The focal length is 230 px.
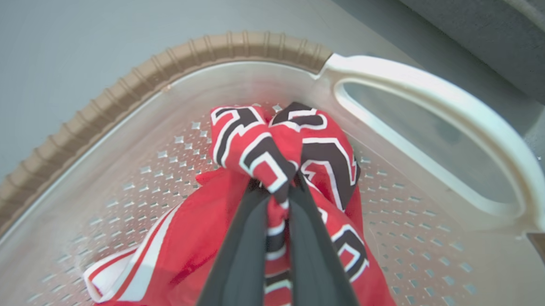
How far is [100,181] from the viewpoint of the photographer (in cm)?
10.9

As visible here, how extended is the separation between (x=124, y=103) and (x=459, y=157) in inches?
13.12

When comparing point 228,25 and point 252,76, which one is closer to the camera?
point 252,76

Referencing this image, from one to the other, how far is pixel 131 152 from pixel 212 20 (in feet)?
0.733

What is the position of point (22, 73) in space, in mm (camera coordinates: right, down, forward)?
(-283, -89, 242)

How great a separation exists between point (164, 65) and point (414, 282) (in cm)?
21.7

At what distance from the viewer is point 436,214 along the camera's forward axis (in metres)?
0.137

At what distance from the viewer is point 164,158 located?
0.136 metres

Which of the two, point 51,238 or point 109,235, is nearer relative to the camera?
point 51,238

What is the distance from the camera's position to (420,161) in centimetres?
11.5

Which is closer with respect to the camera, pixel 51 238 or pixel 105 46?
pixel 51 238

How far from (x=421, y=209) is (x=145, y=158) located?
6.49 inches

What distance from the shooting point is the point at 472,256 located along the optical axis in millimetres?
130

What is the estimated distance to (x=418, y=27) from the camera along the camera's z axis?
278 mm

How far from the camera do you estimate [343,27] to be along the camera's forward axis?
28.4cm

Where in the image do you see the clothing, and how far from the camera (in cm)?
[320,163], 11.3 cm

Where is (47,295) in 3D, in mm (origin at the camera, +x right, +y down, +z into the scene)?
(-124, 80, 122)

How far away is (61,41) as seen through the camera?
252 mm
